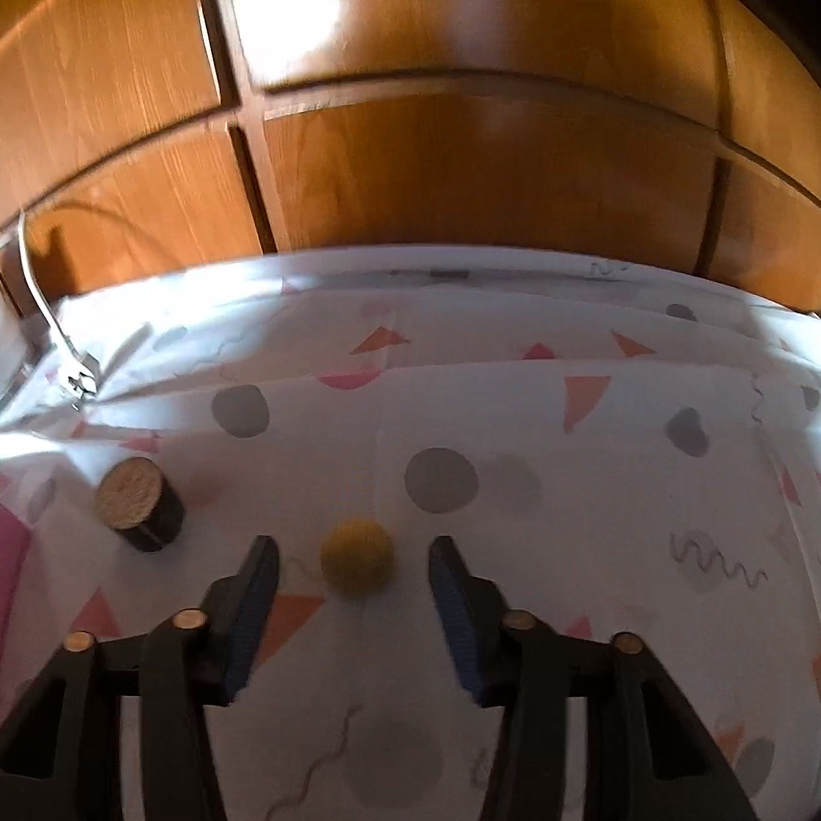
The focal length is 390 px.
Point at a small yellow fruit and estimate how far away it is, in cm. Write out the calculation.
Location: (357, 556)
Endpoints: (320, 563), (395, 556)
Size in the image = sqrt((395 - 320)^2 + (563 - 556)^2) = 75 px
Physical size: about 2.6 cm
Distance from the camera = focal length * physical size / size in the image = 390 * 2.6 / 75 = 13.5 cm
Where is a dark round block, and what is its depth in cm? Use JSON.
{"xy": [141, 506], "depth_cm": 13.9}
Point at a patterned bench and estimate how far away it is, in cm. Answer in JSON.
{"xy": [551, 518], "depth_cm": 13.7}
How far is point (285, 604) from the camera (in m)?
0.133
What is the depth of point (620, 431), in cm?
15.2
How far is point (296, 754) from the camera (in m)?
0.095
